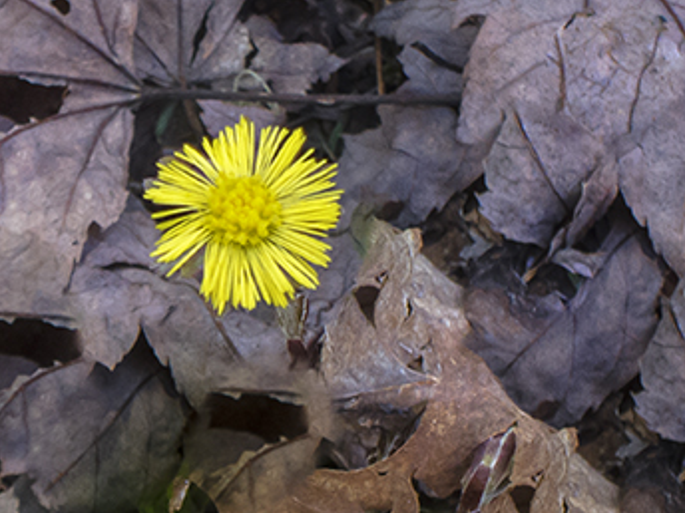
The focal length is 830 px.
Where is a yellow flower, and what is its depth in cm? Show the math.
Position in the image: (247, 215)
Edges: (152, 185), (329, 247)
Apparent size = sqrt((329 - 152)^2 + (247 - 185)^2) = 188 px
Actual size ≈ 2.9 cm
Distance from the camera = focal length * actual size / apparent size = 830 * 2.9 / 188 = 12.8 cm
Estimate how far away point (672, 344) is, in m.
0.131
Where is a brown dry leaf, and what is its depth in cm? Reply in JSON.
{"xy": [16, 142], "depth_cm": 13.0}
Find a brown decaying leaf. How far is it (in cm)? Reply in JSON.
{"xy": [383, 496], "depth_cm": 12.0}
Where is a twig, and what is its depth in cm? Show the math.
Position in the image: (299, 96)
Edges: (124, 100), (447, 100)
Apparent size = 447 - 124 = 323 px
Actual size ≈ 5.2 cm
Distance from the camera = focal length * actual size / apparent size = 830 * 5.2 / 323 = 13.4 cm
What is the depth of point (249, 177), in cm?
13.2
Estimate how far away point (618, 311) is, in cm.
13.2
